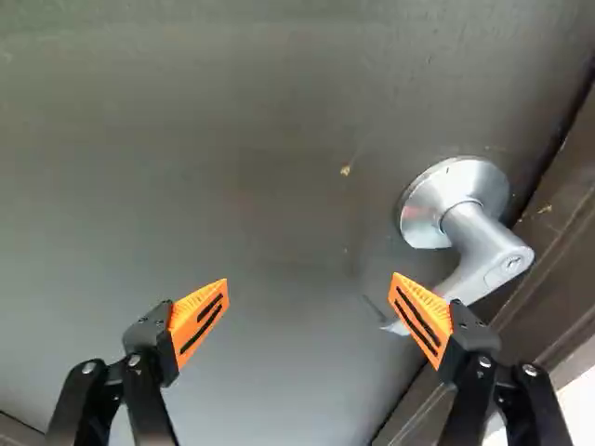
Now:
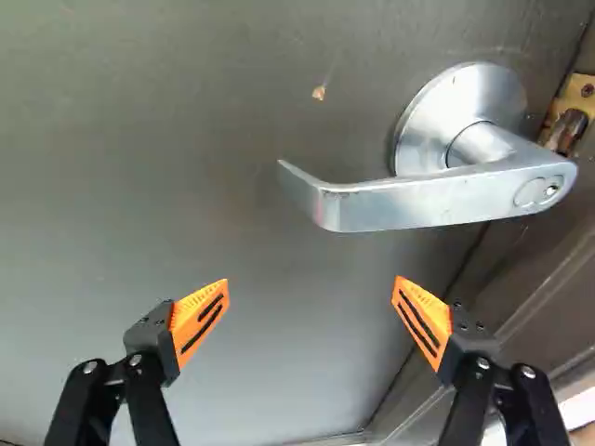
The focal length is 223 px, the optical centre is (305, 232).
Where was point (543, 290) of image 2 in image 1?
[502, 312]
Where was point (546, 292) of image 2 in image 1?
[504, 314]
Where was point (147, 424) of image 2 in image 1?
on the gripper
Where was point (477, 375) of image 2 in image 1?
on the gripper
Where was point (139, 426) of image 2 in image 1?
on the gripper
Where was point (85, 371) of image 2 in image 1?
on the gripper
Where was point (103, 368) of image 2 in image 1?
on the gripper
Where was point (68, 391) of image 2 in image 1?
on the gripper
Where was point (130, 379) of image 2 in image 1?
on the gripper
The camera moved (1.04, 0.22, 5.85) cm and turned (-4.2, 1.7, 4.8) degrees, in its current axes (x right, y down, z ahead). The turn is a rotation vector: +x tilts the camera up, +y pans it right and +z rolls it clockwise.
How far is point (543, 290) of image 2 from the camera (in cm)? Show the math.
In image 1: (502, 312)
Lens distortion: too large to triangulate
Estimated depth ≈ 15.9 cm
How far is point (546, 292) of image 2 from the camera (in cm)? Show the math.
In image 1: (504, 314)
Lens distortion: too large to triangulate
Estimated depth ≈ 15.7 cm
